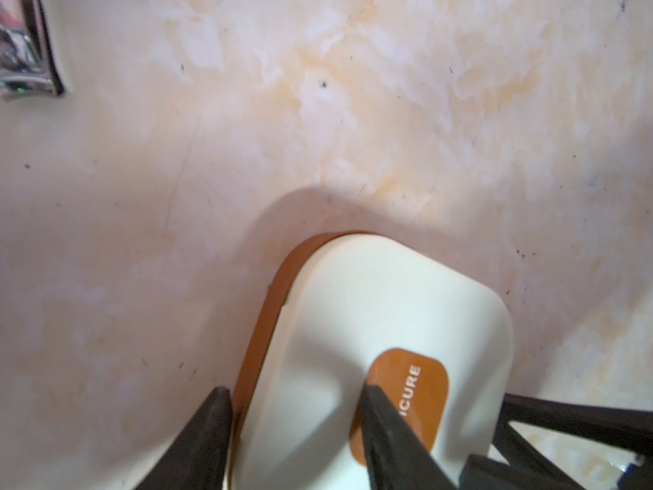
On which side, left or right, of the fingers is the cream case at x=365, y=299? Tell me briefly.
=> To line up with the cream case at x=365, y=299, the gripper must shift right.
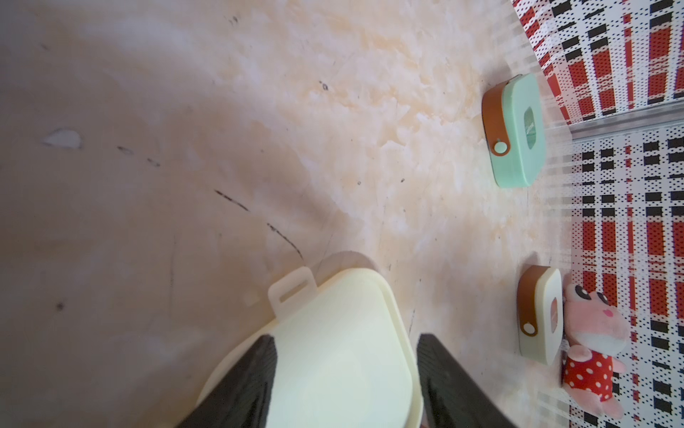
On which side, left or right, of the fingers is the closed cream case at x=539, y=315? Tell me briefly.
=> To line up with the closed cream case at x=539, y=315, the gripper must shift right.
